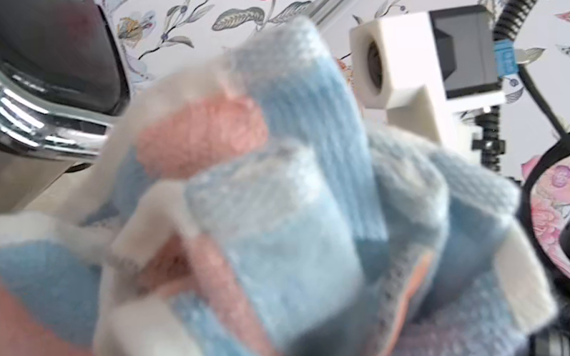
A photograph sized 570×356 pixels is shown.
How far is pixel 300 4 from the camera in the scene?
0.886 m

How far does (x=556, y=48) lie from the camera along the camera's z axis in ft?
2.356

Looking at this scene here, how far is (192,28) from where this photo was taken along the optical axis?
2.597ft

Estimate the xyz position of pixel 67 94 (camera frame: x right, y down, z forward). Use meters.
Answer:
(-0.093, -0.034, 0.203)

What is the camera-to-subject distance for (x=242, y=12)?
823 mm

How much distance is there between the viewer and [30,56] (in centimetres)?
19.4

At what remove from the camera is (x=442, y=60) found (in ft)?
0.520

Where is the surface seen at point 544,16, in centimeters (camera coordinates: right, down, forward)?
(41.1, -24.1, 72.9)

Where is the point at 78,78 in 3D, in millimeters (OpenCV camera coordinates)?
(-92, -43, 212)

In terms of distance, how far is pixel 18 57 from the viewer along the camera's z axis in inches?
7.42

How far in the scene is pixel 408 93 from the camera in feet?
0.525

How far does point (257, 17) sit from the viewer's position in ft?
2.792

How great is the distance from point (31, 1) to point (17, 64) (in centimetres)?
4.0
